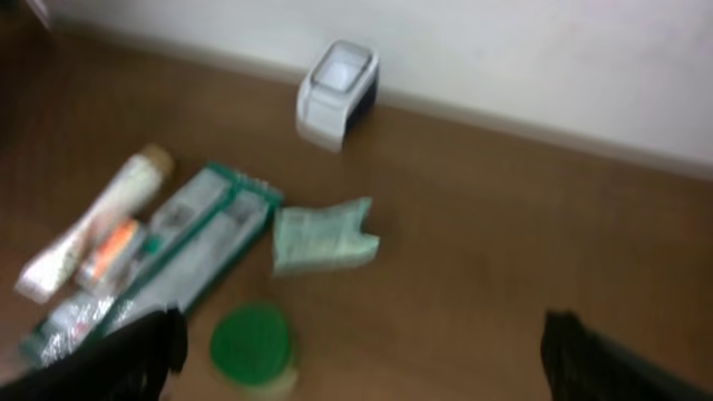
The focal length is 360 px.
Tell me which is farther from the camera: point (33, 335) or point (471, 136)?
point (471, 136)

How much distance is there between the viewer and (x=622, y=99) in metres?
0.483

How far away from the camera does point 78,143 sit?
58.2cm

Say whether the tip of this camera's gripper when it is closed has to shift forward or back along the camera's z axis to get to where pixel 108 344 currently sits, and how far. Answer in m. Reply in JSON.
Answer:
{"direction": "back", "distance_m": 0.022}

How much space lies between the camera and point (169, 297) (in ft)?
1.292

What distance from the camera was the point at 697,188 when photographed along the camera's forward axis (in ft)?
1.582

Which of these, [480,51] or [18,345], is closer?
[18,345]

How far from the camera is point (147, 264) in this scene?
1.366ft

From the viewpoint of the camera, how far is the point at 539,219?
460 mm

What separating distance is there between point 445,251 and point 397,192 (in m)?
0.107

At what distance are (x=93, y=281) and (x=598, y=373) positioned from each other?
0.475 meters

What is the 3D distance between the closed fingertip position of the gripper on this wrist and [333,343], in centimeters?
30.4

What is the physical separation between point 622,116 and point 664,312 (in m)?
0.267

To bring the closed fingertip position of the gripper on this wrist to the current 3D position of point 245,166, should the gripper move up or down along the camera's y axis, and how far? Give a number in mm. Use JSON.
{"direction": "up", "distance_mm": 83}

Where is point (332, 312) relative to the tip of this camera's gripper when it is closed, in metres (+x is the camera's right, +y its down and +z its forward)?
(-0.023, 0.090, 0.302)

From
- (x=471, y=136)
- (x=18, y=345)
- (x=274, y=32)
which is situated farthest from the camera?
(x=274, y=32)

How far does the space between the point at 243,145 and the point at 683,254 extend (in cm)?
59.9

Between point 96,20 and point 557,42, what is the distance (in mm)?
901

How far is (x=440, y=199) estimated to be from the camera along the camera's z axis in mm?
486

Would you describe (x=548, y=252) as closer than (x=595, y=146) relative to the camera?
Yes

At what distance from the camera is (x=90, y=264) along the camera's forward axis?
404mm

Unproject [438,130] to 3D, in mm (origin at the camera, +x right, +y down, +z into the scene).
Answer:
(134, -107, 568)

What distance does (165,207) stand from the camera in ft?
1.551

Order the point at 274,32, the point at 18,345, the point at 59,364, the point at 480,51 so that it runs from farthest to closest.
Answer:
the point at 274,32, the point at 480,51, the point at 18,345, the point at 59,364

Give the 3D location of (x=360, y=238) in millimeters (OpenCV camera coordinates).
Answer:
(8, 46, 417)

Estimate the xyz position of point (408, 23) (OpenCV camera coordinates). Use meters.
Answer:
(0.079, -0.252, 0.518)

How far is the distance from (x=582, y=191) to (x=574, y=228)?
69 mm
